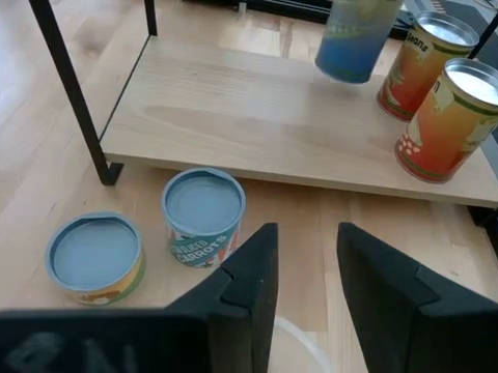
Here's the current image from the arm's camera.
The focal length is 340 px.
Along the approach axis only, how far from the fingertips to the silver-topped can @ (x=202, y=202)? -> ~15.0 centimeters
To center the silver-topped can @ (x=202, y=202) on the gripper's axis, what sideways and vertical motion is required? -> left: 7.2 centimeters, down: 5.1 centimeters
